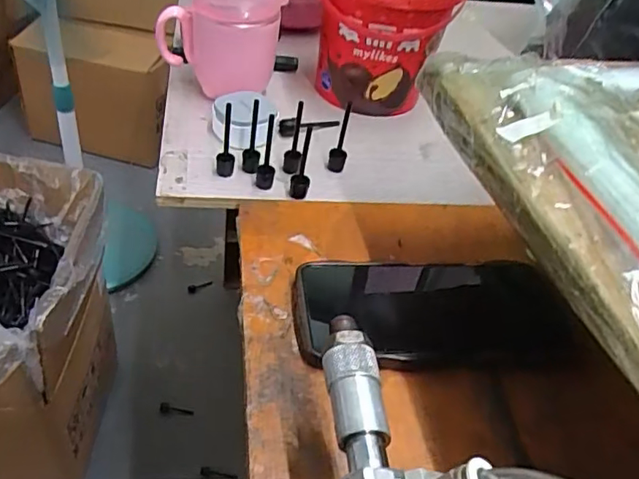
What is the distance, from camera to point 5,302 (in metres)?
0.80

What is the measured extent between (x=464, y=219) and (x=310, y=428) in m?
0.22

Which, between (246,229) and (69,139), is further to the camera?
(69,139)

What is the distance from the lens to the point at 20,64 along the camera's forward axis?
1.56 metres

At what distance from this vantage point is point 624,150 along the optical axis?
26.5cm

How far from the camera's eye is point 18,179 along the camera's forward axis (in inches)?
33.65

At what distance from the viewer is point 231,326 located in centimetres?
124.6

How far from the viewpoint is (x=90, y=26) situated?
5.140 ft

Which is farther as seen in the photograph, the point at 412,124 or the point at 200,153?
the point at 412,124

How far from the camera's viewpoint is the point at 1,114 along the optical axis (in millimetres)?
1662

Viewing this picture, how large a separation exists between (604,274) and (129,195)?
63.00 inches

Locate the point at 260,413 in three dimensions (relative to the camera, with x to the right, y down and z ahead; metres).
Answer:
(-0.032, 0.093, 0.304)

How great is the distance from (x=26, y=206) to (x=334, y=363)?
79.6 centimetres

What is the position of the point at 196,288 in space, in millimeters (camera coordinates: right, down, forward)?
(-287, 114, 1297)

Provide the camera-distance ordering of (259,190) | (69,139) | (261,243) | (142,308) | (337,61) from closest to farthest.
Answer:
(261,243), (259,190), (337,61), (69,139), (142,308)

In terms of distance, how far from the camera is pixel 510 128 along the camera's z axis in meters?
0.29

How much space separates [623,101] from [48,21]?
3.153 ft

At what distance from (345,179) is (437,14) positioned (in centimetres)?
16.7

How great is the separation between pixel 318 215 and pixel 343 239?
31 mm

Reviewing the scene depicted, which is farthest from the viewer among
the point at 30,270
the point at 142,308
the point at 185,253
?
the point at 185,253

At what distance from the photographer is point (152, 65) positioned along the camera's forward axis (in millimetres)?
1418

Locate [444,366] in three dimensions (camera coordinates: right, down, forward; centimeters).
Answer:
(7.3, 7.5, 34.4)

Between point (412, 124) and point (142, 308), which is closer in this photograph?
point (412, 124)
